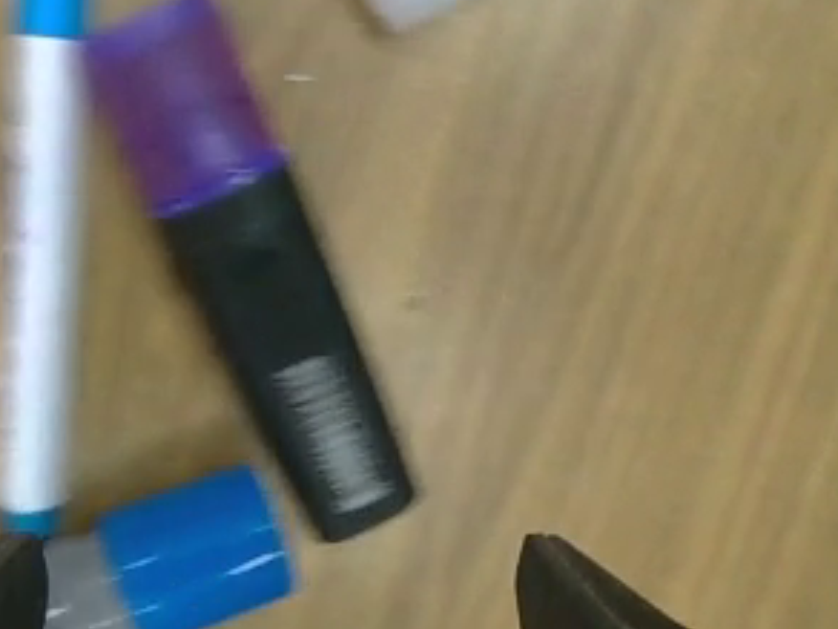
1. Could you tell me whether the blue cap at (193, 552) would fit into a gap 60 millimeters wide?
yes
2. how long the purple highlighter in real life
roughly 104 millimeters
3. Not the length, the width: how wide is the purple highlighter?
roughly 25 millimeters
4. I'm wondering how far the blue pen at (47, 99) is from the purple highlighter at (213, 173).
roughly 32 millimeters
